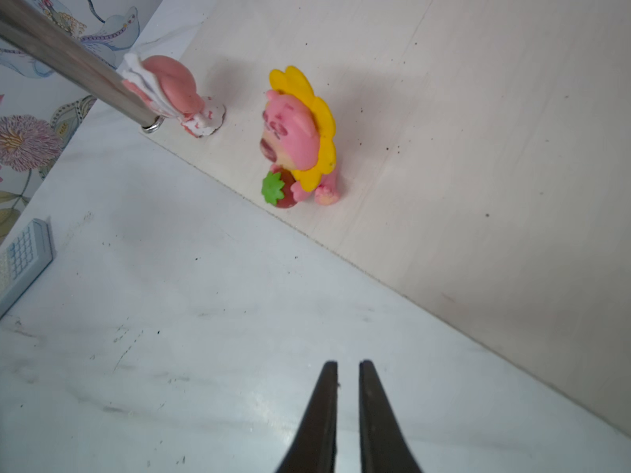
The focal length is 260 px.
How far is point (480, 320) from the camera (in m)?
0.117
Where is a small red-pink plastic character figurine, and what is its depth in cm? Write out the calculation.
Location: (156, 77)
Endpoints: (153, 111), (189, 71)
Apparent size = √((189 - 153)² + (111 - 71)²) = 54 px
True size ≈ 3.7 cm
Depth = focal length · true size / apparent size = 260 · 3.7 / 54 = 17.8 cm
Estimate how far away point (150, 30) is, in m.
0.457
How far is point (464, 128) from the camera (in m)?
0.145
